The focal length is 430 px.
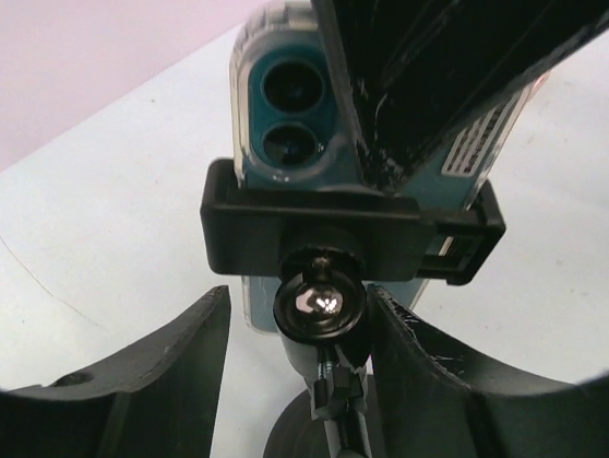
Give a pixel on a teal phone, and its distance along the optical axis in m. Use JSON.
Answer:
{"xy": [282, 116], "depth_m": 0.120}

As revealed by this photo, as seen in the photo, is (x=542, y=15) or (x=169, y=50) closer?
(x=542, y=15)

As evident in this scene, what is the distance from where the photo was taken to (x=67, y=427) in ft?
0.174

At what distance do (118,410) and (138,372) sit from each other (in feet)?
0.048

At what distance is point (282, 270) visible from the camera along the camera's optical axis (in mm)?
137

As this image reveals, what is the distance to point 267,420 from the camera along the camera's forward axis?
0.871 ft

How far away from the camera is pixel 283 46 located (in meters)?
0.107

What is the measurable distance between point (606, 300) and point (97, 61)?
64.7 centimetres

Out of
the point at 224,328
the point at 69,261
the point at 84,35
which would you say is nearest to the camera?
the point at 224,328

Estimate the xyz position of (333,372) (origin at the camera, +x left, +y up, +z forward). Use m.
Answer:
(-0.007, -0.039, 0.115)

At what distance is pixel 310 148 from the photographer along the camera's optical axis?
0.127m

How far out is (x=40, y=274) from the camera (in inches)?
15.69

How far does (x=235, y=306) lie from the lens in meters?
0.331

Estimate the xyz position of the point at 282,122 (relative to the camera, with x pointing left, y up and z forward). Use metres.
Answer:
(0.007, 0.029, 0.121)

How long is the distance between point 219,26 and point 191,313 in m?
0.704

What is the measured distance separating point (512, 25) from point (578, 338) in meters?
0.250

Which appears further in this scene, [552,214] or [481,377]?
[552,214]

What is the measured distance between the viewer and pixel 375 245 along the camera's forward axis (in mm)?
143
